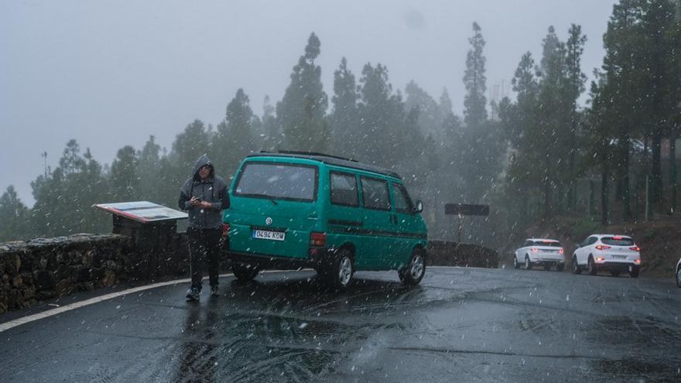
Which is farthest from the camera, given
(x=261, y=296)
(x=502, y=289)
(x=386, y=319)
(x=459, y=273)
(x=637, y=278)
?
(x=637, y=278)

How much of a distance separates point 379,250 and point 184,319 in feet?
16.1

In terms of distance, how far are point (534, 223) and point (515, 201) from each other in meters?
8.54

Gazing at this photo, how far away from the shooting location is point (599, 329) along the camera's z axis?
8.48 metres

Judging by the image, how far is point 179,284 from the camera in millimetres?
11289

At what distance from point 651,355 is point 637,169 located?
48.6 m

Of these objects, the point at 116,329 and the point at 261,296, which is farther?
the point at 261,296

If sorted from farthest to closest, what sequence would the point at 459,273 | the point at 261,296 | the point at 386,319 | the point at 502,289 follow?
the point at 459,273 → the point at 502,289 → the point at 261,296 → the point at 386,319

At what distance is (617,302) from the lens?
1173 cm

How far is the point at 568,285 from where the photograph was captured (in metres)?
14.9

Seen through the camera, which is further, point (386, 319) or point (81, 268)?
point (81, 268)

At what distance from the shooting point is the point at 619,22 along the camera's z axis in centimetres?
4531

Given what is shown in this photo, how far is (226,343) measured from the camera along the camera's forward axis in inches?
262

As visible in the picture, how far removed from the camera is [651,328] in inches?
345

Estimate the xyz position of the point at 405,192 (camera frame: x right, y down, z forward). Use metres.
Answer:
(1.09, 0.01, 13.41)

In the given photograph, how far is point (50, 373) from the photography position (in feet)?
18.0

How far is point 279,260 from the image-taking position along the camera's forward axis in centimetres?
1072

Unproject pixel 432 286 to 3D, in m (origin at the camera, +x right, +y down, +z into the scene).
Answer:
(1.51, 1.56, 12.98)

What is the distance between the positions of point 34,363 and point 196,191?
13.9ft

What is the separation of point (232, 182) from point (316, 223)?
1433 millimetres

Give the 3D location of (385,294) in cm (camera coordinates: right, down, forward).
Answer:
(65, 148, 1141)

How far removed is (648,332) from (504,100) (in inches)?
2894

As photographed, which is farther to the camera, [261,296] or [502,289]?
[502,289]
